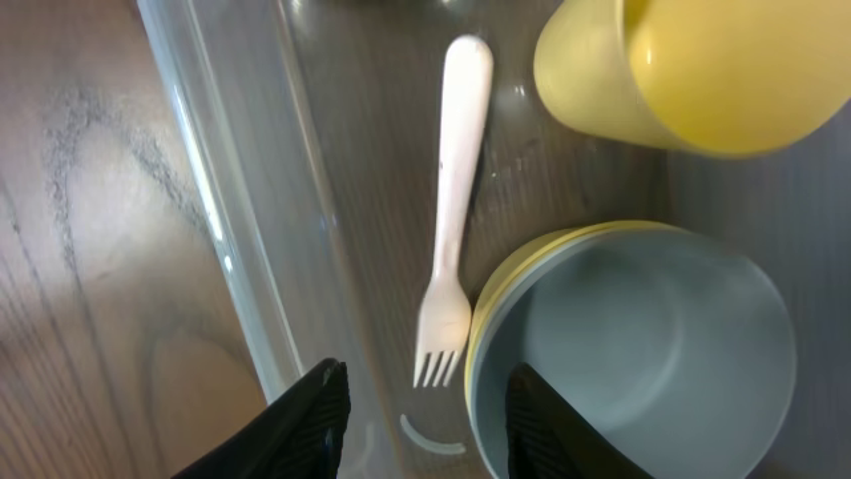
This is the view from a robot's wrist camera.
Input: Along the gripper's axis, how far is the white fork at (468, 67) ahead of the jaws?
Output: 12.2 centimetres
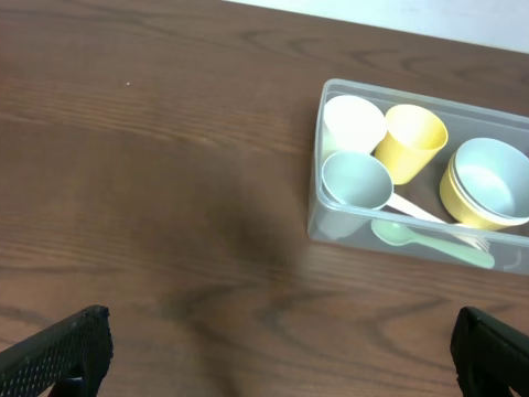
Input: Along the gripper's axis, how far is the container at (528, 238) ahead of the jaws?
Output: 22.9 centimetres
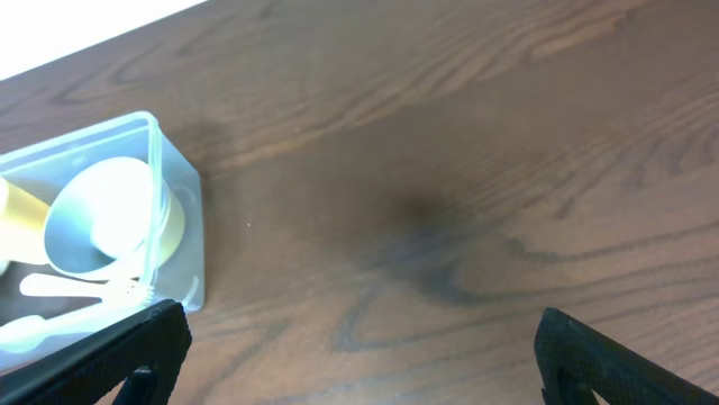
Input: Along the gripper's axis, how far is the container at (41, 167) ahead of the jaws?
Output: 26.5 centimetres
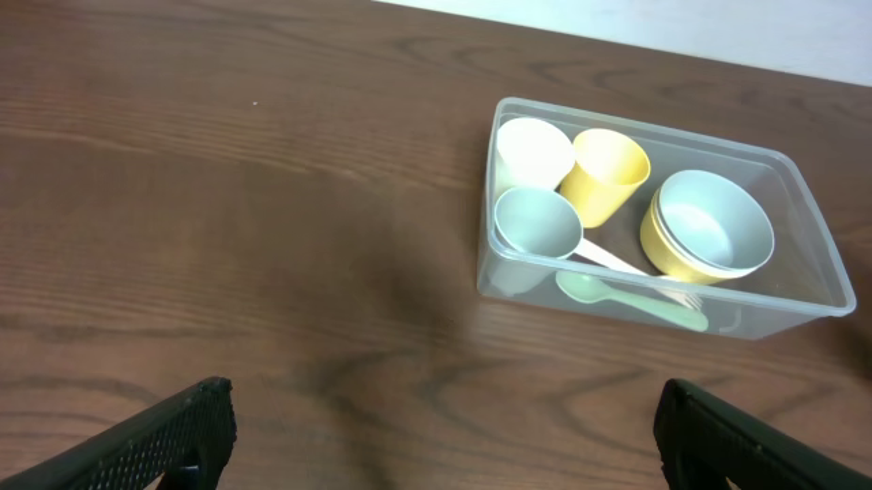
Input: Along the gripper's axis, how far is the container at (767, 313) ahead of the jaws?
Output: 24.1 centimetres
